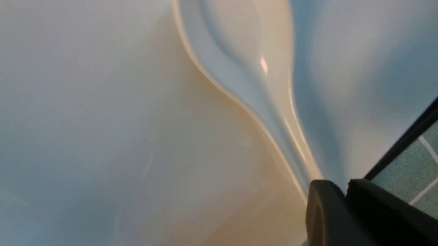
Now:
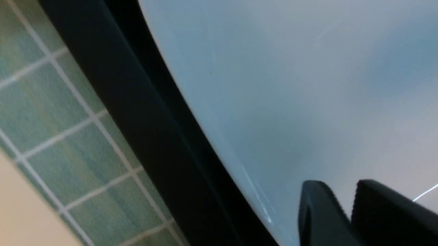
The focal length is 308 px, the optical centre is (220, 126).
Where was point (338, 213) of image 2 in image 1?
on the gripper
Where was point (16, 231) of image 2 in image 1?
out of view
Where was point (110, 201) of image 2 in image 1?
out of view
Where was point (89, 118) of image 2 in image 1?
out of view
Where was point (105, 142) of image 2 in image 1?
out of view
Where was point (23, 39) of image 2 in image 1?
out of view
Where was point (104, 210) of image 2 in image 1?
out of view
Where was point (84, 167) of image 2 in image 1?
out of view
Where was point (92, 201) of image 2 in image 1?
out of view
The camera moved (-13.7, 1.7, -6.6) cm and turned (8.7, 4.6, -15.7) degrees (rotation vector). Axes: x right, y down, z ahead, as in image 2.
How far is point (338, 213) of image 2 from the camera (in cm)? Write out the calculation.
In image 1: it moves with the camera, so can't triangulate
Estimated depth ≈ 9.2 cm
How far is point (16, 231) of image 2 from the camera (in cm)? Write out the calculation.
In image 1: out of view, so can't triangulate
Estimated depth ≈ 18.0 cm
